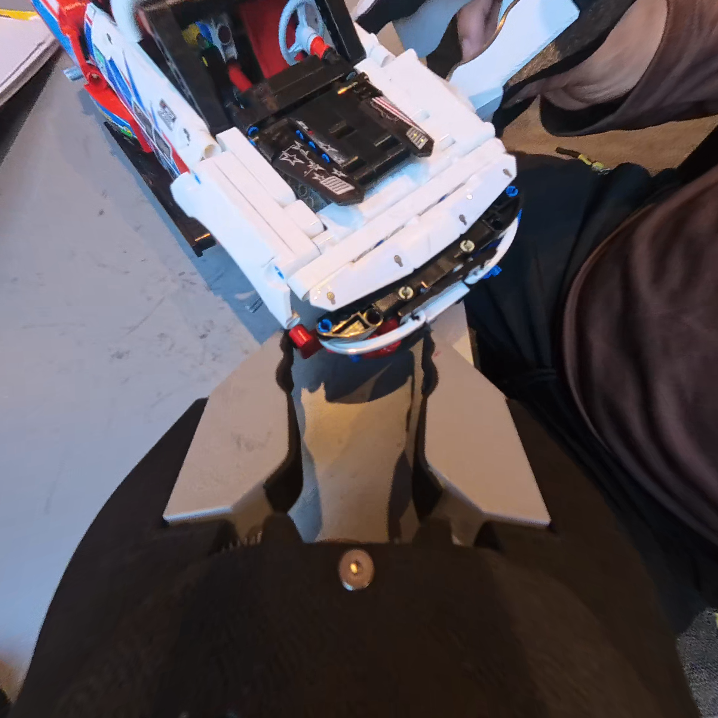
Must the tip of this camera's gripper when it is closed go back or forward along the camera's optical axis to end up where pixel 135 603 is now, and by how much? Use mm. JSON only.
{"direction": "back", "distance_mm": 103}

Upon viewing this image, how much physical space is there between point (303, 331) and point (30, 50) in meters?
0.294

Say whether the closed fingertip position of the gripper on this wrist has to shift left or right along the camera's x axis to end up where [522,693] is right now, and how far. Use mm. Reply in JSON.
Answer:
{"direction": "right", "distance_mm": 21}

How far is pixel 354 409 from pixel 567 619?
11.5 centimetres

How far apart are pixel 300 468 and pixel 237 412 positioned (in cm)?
2.4

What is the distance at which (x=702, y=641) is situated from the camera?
2.405 ft

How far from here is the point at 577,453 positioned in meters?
0.272

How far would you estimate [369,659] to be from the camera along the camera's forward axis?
0.041m

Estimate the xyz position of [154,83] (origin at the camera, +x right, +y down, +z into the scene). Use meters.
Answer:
(-0.078, -0.105, 0.115)

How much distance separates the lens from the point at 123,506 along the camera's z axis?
6.2 cm

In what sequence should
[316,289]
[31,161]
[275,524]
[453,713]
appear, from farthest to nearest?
[31,161]
[316,289]
[275,524]
[453,713]

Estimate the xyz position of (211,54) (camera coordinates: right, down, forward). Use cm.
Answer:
(-6.0, -12.3, 12.2)

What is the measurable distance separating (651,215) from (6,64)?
486 mm

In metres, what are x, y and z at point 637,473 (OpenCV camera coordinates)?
(0.224, 0.092, 0.243)

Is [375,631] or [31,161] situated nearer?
[375,631]

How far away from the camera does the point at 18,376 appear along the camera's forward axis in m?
0.148

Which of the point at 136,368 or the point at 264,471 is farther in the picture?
the point at 136,368

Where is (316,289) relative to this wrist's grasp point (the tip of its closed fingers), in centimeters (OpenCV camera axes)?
(-1.4, -0.9, -4.8)

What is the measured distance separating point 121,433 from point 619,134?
1.853 metres

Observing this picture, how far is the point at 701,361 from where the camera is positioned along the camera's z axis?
195mm

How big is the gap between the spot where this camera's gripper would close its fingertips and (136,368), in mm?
114

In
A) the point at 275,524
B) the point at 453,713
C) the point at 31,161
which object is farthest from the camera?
the point at 31,161

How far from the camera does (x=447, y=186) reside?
11.7 cm

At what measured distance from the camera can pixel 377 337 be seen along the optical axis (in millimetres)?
120

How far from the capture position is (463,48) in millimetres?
190

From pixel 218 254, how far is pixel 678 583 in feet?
1.416

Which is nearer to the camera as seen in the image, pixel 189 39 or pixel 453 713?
pixel 453 713
